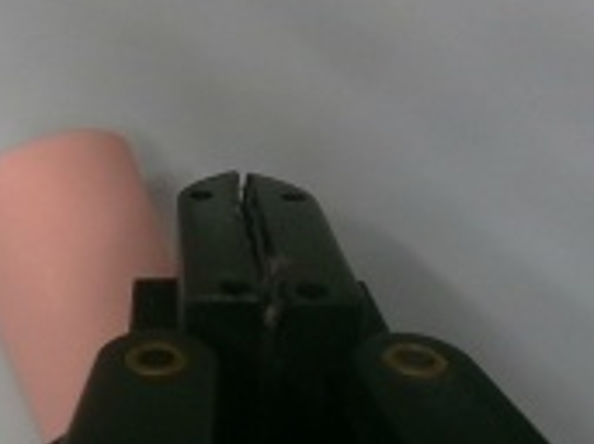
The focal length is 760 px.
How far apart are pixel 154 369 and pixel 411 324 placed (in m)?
0.07

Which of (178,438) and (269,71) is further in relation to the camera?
(269,71)

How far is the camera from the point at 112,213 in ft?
0.30

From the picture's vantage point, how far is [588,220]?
0.452ft

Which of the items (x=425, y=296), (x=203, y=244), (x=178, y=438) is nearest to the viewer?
(x=178, y=438)

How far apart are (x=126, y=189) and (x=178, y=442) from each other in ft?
0.14

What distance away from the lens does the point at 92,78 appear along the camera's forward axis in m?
0.13

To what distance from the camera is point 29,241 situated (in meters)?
0.09

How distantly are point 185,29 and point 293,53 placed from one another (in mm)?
20

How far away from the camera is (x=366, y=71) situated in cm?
14.0

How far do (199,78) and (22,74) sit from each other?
3.3 centimetres

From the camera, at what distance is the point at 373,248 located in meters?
0.13

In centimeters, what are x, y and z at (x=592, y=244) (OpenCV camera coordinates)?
(4.8, 0.4, 13.7)

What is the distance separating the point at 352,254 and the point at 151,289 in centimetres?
5.2

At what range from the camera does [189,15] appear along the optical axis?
0.14 metres

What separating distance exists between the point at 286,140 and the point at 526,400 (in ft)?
0.19

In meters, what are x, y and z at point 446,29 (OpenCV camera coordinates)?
(0.027, -0.036, 0.144)

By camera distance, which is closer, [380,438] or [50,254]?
[380,438]

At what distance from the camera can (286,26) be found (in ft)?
0.46

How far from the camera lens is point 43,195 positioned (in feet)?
0.29

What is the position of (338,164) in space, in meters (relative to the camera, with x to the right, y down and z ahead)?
(0.007, -0.010, 0.135)

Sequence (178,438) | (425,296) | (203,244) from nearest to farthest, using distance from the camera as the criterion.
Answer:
(178,438) < (203,244) < (425,296)

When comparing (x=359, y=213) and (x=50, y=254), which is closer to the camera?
(x=50, y=254)
